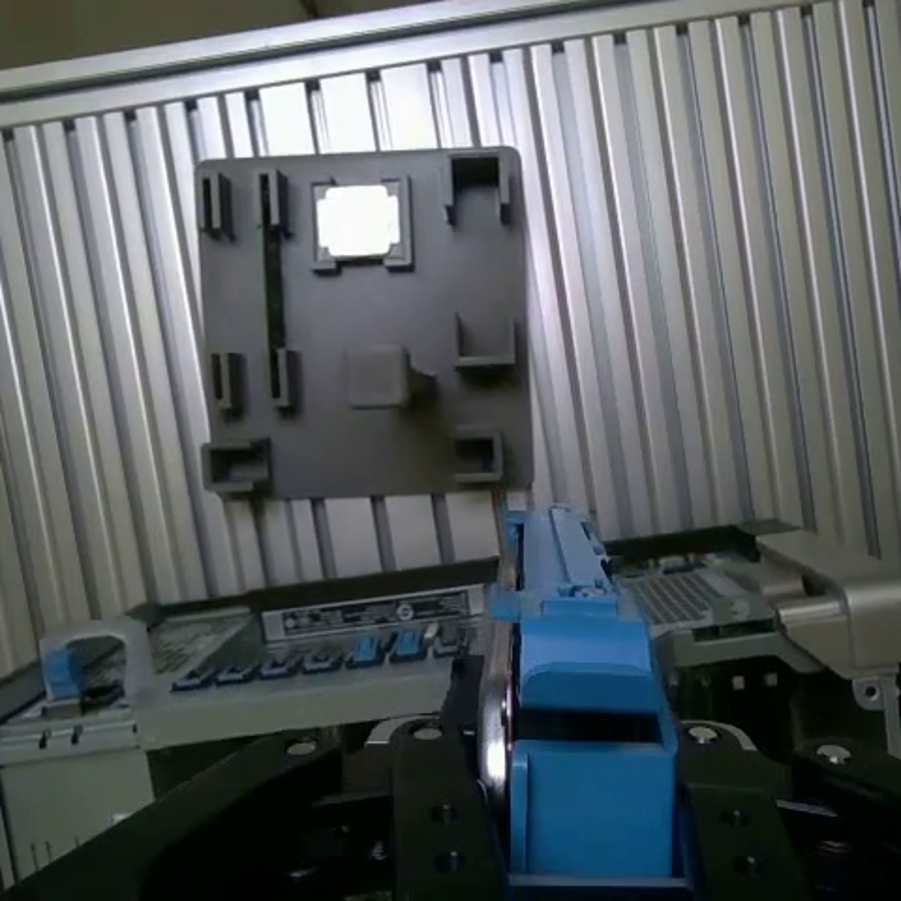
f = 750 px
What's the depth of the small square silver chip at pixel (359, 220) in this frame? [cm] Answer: 45.4 centimeters
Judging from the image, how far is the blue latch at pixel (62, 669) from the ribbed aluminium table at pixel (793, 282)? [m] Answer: 0.457 meters
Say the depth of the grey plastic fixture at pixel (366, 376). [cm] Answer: 33.6 centimeters
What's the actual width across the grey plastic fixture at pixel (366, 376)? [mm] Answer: 203 millimeters
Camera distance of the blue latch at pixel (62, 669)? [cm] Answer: 32.2 centimeters
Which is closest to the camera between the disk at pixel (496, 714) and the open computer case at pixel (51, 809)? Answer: the disk
